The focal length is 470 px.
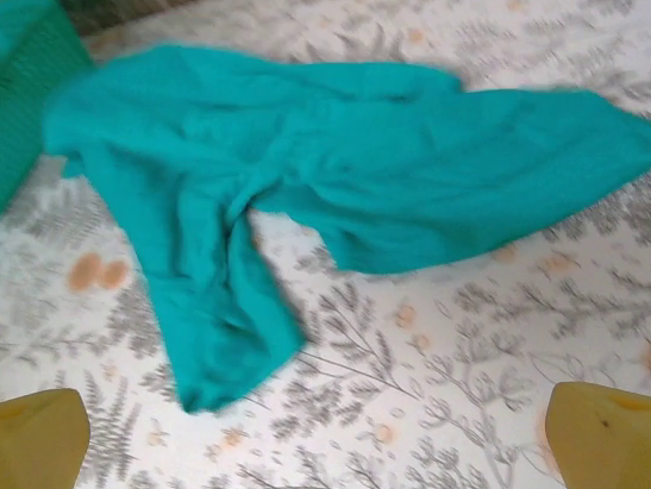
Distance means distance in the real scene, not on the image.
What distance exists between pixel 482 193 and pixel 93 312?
1.074 ft

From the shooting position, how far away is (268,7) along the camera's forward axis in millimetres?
510

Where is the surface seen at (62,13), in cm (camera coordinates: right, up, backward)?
(-31.7, 27.8, -53.6)

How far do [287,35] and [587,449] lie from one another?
46.8 centimetres

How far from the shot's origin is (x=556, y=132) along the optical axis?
11.43 inches

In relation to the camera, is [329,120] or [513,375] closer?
[513,375]

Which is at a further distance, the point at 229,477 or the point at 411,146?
the point at 411,146

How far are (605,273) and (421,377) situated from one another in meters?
0.11

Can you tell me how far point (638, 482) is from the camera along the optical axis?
7.3 centimetres

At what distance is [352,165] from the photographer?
1.130ft

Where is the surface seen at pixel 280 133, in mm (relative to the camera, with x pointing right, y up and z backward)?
(-37, 92, -381)

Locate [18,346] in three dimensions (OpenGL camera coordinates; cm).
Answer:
(-27.9, -9.3, -41.3)

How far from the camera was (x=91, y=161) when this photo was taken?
1.435 ft

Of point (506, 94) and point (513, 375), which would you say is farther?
point (506, 94)

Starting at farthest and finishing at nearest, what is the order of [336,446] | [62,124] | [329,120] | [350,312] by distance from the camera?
[62,124]
[329,120]
[350,312]
[336,446]

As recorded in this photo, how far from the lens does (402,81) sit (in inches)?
14.05

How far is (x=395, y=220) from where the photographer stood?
307 millimetres

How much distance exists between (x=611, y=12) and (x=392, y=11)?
177 mm

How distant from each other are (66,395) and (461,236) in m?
0.24

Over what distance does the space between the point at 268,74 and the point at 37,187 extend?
1.060 feet

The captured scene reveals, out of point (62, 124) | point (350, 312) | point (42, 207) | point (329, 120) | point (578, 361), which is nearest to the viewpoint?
point (578, 361)

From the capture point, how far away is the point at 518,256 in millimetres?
271

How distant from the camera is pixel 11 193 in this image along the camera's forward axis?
54.1 centimetres
